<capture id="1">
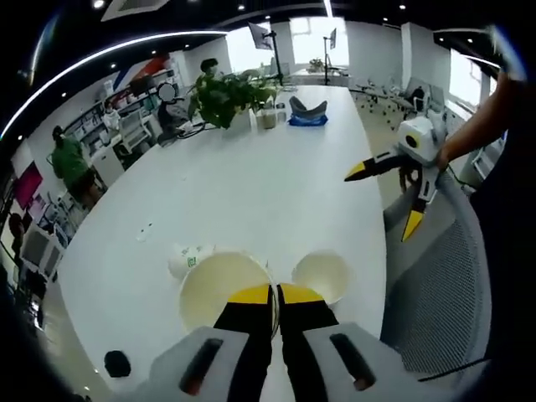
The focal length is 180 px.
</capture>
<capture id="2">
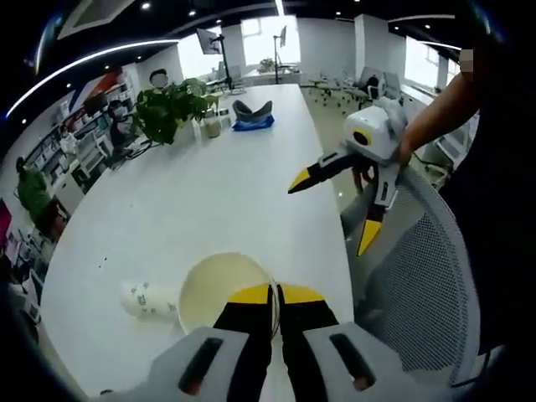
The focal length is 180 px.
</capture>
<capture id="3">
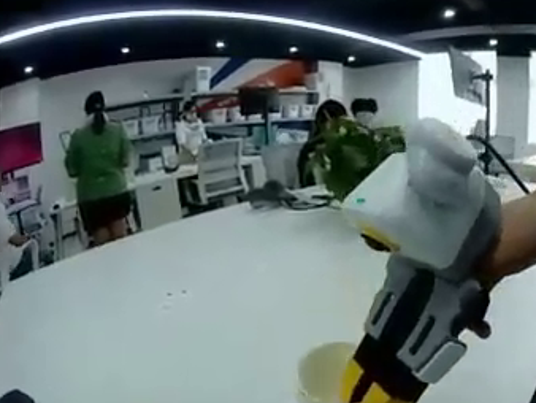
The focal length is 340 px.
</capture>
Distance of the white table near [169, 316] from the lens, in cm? 55.9 centimeters
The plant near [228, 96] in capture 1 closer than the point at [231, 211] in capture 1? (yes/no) no
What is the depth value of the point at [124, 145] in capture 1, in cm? 187.9 centimeters
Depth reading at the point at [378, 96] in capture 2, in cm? 216.4 centimeters
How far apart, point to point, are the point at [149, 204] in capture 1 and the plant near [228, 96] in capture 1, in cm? 48.8 centimeters
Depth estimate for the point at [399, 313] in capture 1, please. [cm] 20.1 centimeters
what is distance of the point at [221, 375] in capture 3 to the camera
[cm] 39.2 centimeters
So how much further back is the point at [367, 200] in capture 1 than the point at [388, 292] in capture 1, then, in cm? 14.3 centimeters
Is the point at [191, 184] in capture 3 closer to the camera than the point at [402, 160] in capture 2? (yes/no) no
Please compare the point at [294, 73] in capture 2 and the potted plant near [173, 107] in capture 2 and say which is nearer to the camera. the potted plant near [173, 107] in capture 2
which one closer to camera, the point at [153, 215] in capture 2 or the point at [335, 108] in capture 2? the point at [153, 215] in capture 2
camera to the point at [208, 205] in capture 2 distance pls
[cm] 41.6 centimeters
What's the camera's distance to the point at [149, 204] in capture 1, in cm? 49.9 centimeters
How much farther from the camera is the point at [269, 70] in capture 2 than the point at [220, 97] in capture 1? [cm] 259.9 centimeters
